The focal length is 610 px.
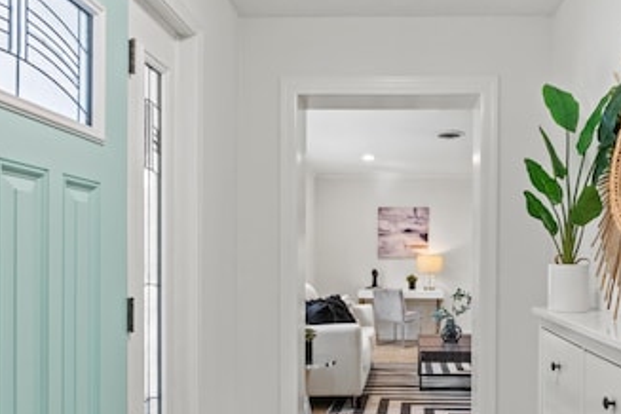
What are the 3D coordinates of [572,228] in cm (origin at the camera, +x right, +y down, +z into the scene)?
(92, 8, 201)

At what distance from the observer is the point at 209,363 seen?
246 centimetres

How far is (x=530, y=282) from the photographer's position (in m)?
2.73

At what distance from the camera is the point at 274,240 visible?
9.54 ft

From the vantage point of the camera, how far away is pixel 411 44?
9.59 feet

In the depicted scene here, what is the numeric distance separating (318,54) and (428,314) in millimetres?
5791

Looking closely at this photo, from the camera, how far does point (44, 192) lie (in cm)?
146

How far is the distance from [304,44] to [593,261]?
1.67m

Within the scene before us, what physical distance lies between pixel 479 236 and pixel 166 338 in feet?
4.88

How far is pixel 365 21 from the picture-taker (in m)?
2.96

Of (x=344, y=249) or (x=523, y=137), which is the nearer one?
(x=523, y=137)

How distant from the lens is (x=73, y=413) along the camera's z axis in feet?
5.08

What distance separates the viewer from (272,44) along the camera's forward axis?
3.02 metres

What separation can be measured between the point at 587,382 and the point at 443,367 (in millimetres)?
4368

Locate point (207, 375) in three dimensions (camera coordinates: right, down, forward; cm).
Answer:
(-40, 67, 243)

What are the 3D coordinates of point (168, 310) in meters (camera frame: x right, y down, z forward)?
(-0.50, 0.38, 2.24)

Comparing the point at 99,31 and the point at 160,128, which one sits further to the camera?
the point at 160,128

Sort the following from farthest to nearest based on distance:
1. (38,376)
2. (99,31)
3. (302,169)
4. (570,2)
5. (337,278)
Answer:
(337,278) → (302,169) → (570,2) → (99,31) → (38,376)

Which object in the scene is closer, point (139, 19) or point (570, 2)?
point (139, 19)

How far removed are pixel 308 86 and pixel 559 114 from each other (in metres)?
1.32

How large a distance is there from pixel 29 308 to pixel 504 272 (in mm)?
2039

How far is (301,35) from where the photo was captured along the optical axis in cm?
300

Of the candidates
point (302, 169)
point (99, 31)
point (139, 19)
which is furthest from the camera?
point (302, 169)
